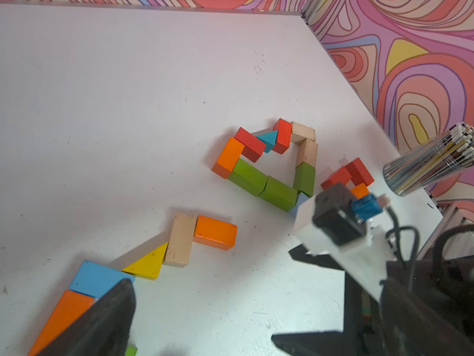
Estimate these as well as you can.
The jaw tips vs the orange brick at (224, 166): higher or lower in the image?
Lower.

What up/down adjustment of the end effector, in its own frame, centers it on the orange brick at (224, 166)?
11.2 cm down.

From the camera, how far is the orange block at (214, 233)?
Approx. 34.4 cm.

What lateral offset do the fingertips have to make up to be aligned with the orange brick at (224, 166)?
4.8 cm left.

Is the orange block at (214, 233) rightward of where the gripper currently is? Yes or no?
No.

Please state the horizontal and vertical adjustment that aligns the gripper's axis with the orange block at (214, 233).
5.5 cm left, then 16.2 cm down.

